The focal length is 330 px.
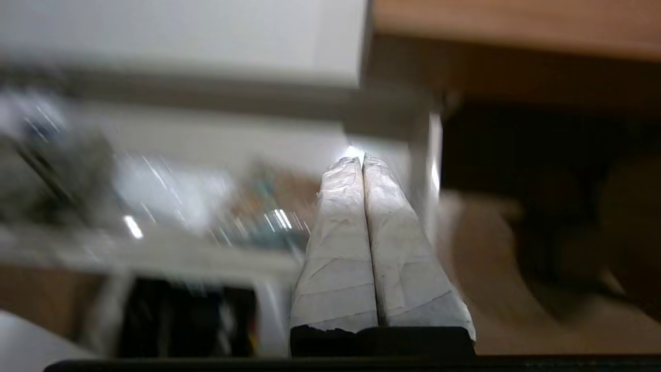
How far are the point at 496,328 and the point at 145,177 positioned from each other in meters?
1.040

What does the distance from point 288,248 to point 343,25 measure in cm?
34.5

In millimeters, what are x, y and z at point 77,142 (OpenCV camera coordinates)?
(-520, -93, 677)

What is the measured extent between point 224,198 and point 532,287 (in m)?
0.959

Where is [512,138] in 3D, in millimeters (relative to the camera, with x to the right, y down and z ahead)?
(592, -161, 1082)

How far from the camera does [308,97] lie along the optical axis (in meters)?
0.520

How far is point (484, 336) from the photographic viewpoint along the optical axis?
1.004 m

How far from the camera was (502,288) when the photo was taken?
1.025 m

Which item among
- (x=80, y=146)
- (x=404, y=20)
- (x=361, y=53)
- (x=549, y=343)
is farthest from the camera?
(x=549, y=343)

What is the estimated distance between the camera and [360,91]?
482mm

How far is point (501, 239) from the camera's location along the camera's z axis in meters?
1.042

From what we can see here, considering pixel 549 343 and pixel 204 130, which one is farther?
pixel 549 343

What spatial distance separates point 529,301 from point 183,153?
3.490ft

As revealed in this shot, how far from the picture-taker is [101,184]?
2.167ft

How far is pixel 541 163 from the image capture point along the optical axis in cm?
107.1

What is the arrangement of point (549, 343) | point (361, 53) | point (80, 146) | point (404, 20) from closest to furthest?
point (404, 20), point (361, 53), point (80, 146), point (549, 343)

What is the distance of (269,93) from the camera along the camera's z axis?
20.51 inches

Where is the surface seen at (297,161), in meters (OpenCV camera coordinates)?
(-0.070, -0.053, 0.681)

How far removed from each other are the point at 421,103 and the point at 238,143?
1.244 feet

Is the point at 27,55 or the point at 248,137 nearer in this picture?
the point at 27,55

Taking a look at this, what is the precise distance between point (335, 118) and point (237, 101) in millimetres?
177

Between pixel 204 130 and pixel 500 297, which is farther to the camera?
pixel 500 297

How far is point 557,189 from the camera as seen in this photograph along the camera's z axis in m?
1.061
